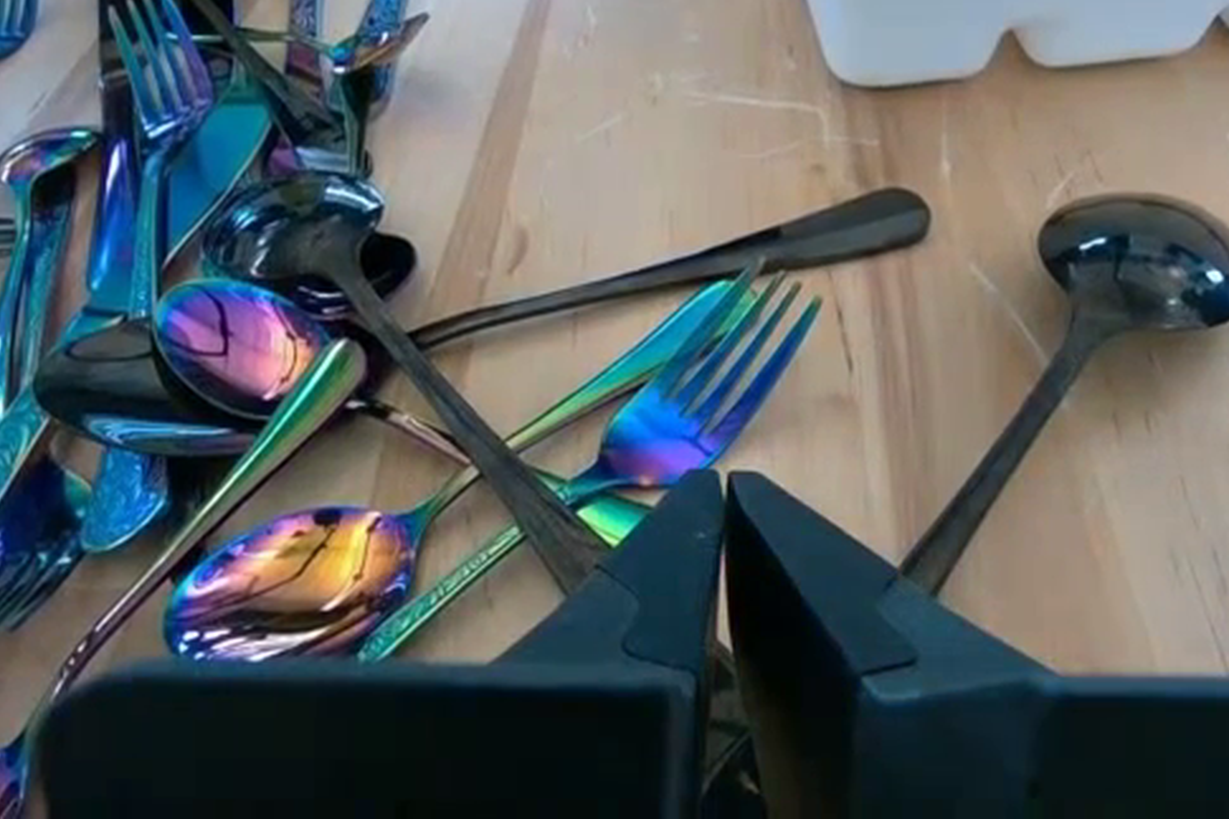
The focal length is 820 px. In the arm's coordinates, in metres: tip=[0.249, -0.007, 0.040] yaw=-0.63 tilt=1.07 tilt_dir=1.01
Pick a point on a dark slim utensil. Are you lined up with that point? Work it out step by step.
Dark slim utensil: at (1154, 270)
Spot straight below the gripper: (737, 655)
Gap right in the picture ≈ 0.091 m
Gap up in the picture ≈ 0.067 m
Picture right, in the arm's axes = (cos(yaw), sin(yaw)) = (cos(-0.63), sin(-0.63)) = (0.808, -0.589)
Picture up, in the arm's axes = (-sin(yaw), cos(yaw)) = (0.589, 0.808)
Move = gap right * picture right + gap up * picture up = 0.091 * (0.808, -0.589) + 0.067 * (0.589, 0.808) = (0.113, 0.001) m
Goal = tip + move = (0.249, -0.007) + (0.113, 0.001) = (0.362, -0.006) m
Distance to move = sqrt(0.113^2 + 0.001^2) = 0.113 m
Lined up (within 0.02 m)? 0.113 >= 0.02, so no
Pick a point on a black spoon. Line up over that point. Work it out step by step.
Black spoon: at (107, 389)
Spot straight below the gripper: (737, 655)
Gap right in the picture ≈ -0.128 m
Gap up in the picture ≈ 0.052 m
Picture right, in the arm's axes = (cos(yaw), sin(yaw)) = (cos(-0.63), sin(-0.63)) = (0.808, -0.589)
Picture up, in the arm's axes = (-sin(yaw), cos(yaw)) = (0.589, 0.808)
Move = gap right * picture right + gap up * picture up = -0.128 * (0.808, -0.589) + 0.052 * (0.589, 0.808) = (-0.073, 0.117) m
Goal = tip + move = (0.249, -0.007) + (-0.073, 0.117) = (0.176, 0.110) m
Distance to move = sqrt((-0.073)^2 + 0.117^2) = 0.138 m
Lined up to begin with (within 0.02 m)? 0.138 >= 0.02, so no
